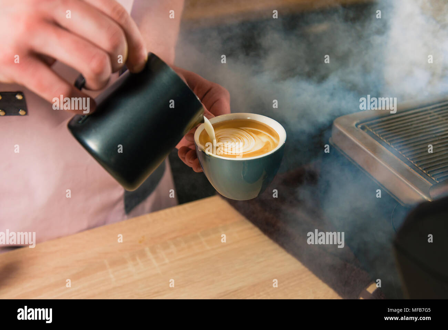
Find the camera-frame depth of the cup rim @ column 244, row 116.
0.534 metres

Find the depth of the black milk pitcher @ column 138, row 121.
0.405 metres

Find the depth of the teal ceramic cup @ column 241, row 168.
0.449 metres

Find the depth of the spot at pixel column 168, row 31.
0.700 metres

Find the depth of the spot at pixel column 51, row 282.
0.585 metres

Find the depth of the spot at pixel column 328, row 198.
0.631 metres

